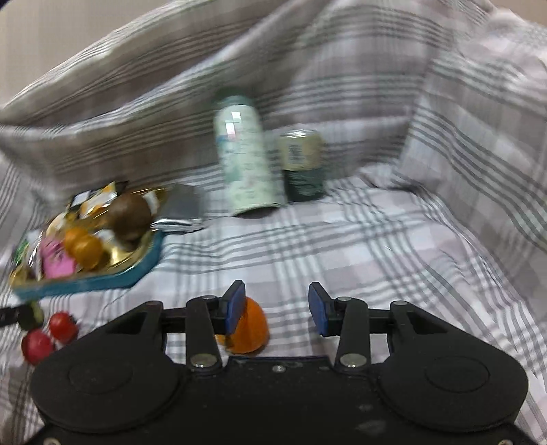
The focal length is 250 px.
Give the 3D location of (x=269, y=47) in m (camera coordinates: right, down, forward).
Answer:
(-0.016, -0.244, 0.293)

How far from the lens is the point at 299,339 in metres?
0.178

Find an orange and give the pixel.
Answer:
(250,327)

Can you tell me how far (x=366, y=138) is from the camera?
0.330 m

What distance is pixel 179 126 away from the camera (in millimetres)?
372

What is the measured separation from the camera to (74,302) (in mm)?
214

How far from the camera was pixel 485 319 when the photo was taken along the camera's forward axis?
5.01 inches

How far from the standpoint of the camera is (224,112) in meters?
0.330

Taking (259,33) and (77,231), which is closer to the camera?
(77,231)

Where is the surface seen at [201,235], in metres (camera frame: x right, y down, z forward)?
(-0.095, 0.013, 0.296)

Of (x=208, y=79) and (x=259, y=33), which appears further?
(x=208, y=79)

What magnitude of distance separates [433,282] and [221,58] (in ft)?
1.184

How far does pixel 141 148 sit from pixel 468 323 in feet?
1.611

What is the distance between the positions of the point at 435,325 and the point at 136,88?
1.496 feet

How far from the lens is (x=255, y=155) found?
32.0 cm

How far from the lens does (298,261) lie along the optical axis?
9.76 inches

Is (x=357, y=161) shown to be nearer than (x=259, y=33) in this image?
No

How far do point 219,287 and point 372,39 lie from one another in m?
0.350

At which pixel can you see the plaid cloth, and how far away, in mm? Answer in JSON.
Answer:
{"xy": [342, 246], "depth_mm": 256}
